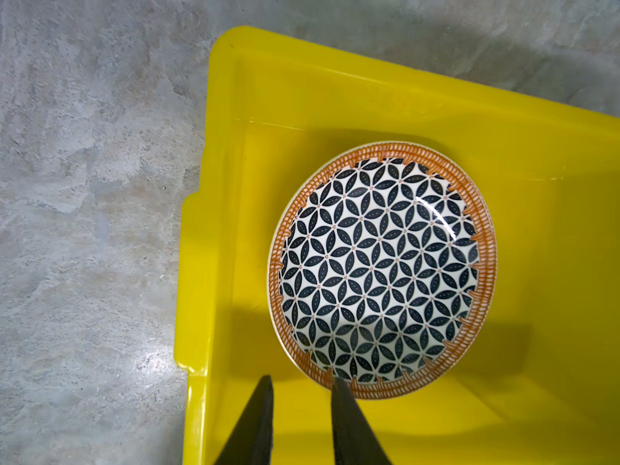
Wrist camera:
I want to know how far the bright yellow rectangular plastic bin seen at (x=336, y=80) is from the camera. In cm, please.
Looks like 14.3 centimeters.
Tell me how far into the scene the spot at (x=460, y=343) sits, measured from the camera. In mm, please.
237 millimeters, roughly.
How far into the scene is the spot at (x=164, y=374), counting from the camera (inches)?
I'd estimate 8.9 inches.
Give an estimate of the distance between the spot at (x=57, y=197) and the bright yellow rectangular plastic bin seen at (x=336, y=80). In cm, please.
It comes to 22.4 centimeters.
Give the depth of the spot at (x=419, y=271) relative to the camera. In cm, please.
I'd say 25.5 centimeters.
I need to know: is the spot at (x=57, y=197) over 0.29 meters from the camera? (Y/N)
N
